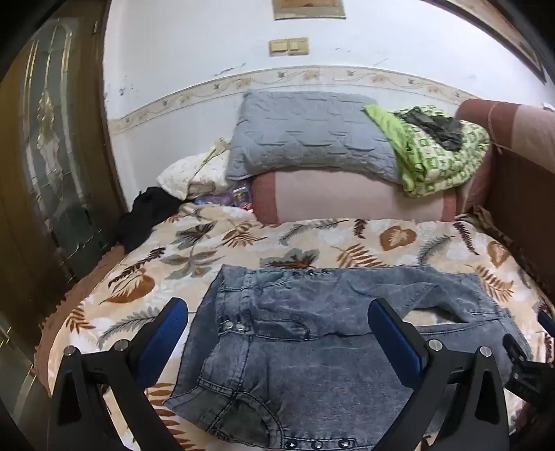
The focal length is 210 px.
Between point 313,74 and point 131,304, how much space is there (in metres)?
1.080

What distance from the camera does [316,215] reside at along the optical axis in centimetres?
71.3

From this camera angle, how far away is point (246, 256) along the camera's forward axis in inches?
23.84

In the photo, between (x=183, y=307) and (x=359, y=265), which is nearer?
(x=183, y=307)

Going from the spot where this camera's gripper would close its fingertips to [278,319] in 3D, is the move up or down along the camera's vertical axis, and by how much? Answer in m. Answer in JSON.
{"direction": "down", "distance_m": 0.092}

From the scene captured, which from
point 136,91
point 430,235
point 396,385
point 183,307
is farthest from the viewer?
point 136,91

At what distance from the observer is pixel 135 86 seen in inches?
31.70

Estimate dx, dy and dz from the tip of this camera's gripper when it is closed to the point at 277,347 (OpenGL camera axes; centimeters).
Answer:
(0.2, -12.6, -15.7)

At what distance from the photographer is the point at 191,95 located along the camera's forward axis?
82.7cm

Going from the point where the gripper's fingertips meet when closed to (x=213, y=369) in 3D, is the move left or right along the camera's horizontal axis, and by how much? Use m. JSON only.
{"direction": "left", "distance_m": 0.088}

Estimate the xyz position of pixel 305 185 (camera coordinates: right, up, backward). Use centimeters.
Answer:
(9.6, 17.7, -69.4)

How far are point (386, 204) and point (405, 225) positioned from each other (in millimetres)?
98

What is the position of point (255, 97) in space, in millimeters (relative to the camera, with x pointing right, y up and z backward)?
(-93, 632, -801)

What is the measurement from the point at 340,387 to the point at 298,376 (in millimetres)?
59

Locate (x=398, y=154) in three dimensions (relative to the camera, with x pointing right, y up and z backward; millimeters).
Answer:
(394, 271, -569)

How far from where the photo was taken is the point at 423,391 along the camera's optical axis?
0.041m

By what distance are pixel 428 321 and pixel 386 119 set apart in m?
0.666

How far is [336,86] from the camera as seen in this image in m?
0.737

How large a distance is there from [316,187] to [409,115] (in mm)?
529

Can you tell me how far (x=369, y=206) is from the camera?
0.666 m

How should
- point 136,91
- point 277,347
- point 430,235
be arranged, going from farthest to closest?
point 136,91, point 430,235, point 277,347

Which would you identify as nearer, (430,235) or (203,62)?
(430,235)

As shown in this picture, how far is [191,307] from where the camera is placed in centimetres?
41.8

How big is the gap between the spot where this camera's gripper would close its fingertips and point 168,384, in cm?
29.1

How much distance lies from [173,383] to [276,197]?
2.036 ft

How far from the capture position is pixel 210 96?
82.5 cm

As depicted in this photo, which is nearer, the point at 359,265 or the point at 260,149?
the point at 359,265
